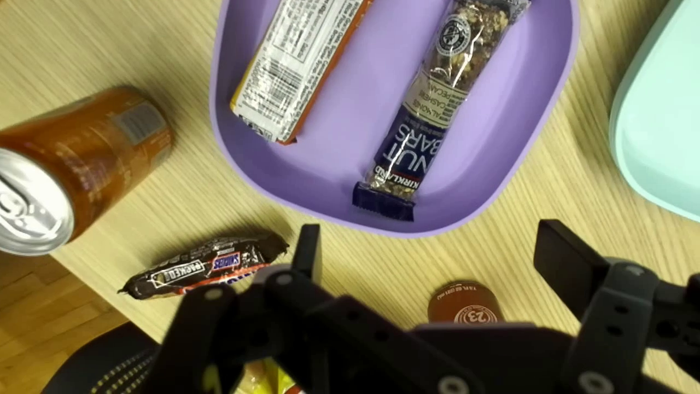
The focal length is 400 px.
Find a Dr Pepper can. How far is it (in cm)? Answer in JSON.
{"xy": [83, 151], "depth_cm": 18.5}
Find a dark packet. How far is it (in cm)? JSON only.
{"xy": [229, 258], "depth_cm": 28.3}
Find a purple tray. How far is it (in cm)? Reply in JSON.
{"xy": [307, 173], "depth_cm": 27.2}
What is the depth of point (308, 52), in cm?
21.1
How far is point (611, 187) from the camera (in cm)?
27.6
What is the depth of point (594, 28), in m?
0.230
